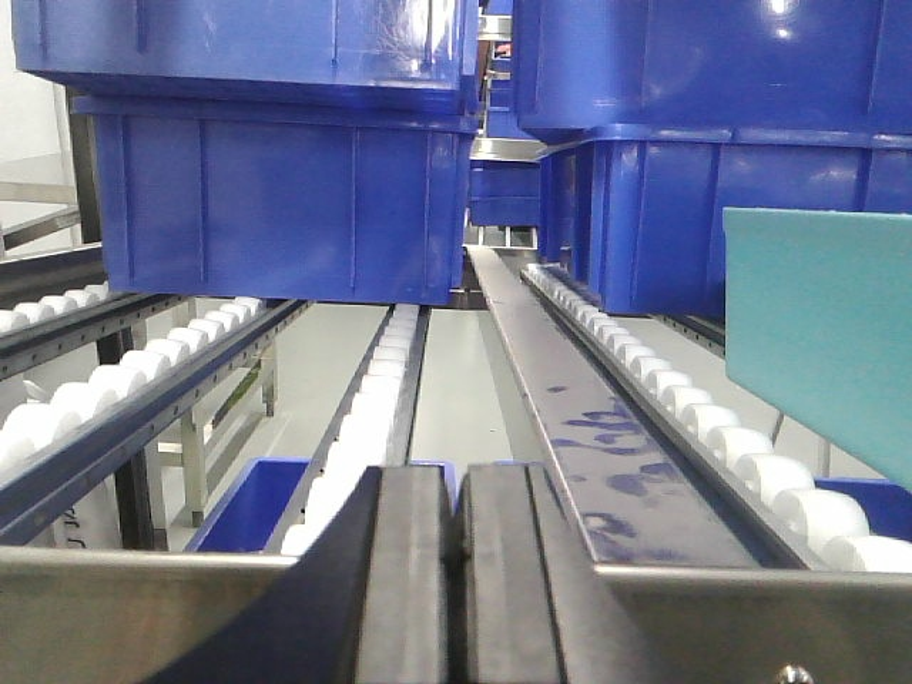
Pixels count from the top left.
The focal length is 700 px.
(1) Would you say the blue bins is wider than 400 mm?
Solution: no
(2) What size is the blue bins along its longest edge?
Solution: 311 mm
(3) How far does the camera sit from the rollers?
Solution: 453 mm
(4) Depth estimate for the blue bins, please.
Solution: 614 mm
